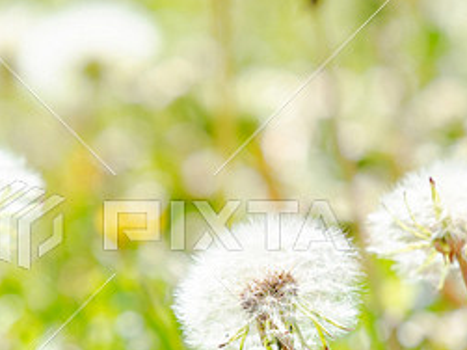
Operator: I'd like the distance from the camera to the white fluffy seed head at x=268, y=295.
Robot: 37.4 cm
